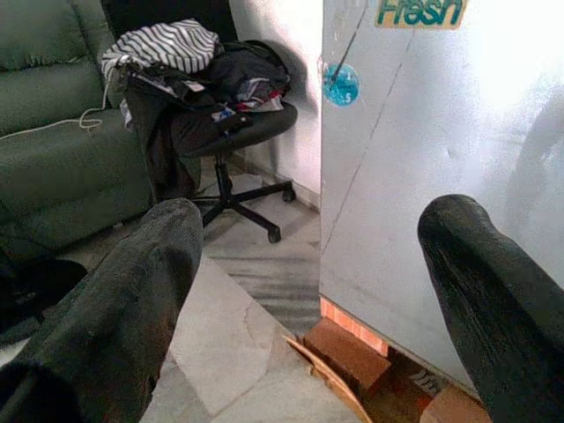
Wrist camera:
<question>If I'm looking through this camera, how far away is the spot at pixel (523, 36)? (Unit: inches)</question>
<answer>Estimated at 14.3 inches.</answer>
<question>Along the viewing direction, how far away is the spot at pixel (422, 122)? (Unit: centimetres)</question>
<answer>47.5 centimetres or so.</answer>
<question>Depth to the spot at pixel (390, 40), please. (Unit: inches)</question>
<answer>Depth: 18.1 inches.</answer>
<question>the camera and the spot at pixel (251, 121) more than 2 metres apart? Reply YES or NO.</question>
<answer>NO</answer>
